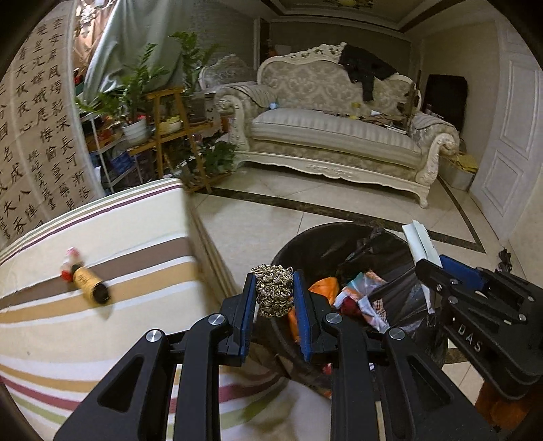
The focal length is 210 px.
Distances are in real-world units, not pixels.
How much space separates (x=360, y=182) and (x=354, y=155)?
0.212 meters

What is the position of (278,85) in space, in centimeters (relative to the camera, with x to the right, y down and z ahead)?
(3.7, -134.8, 164.1)

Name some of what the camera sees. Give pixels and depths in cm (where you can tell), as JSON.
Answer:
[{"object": "wooden plant stand", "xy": [176, 136], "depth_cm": 102.4}, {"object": "cream sofa", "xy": [339, 136], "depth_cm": 122.3}, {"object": "striped table", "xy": [101, 326]}, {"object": "black-lined trash bin", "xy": [315, 241], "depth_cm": 34.3}, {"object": "calligraphy screen", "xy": [38, 142]}, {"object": "golden metal scouring ball", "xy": [273, 290], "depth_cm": 11.5}]

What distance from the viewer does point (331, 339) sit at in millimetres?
69

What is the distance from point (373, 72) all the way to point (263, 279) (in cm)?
209.9

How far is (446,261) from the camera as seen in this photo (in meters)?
0.135

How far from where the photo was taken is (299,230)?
1.144 metres

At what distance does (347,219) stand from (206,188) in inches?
37.51

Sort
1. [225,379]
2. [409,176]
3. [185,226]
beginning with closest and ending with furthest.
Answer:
[225,379], [185,226], [409,176]

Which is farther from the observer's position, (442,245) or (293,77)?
(293,77)

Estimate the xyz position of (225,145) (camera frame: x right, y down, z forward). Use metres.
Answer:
(-0.346, -0.581, 1.353)

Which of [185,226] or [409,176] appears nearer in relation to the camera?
[185,226]

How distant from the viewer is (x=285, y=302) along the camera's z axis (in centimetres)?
11.4

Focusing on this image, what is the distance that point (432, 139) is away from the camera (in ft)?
3.381

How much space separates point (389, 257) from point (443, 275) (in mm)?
234

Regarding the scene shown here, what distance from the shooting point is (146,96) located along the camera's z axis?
805mm

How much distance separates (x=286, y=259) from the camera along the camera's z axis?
29.6 centimetres

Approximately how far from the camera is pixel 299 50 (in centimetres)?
347.6
